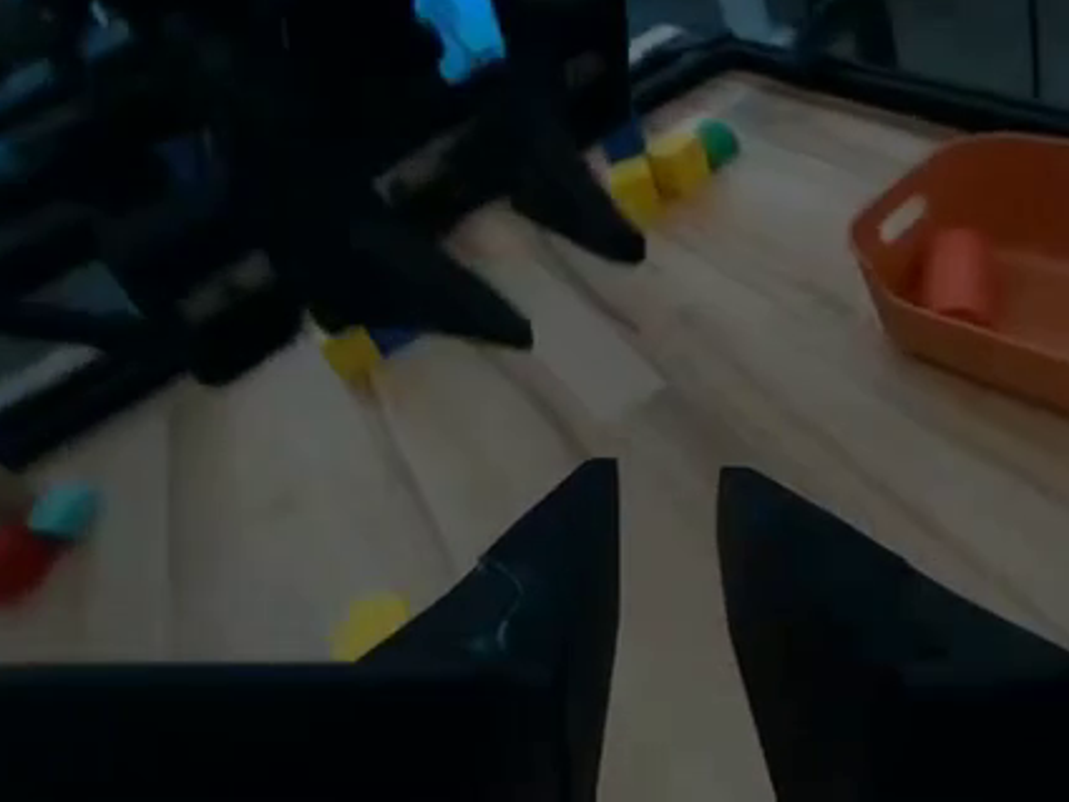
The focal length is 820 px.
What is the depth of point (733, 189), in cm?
55.1
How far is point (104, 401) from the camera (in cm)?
61.4
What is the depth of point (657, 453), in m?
0.383
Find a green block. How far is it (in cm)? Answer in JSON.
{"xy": [69, 504], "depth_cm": 50.2}
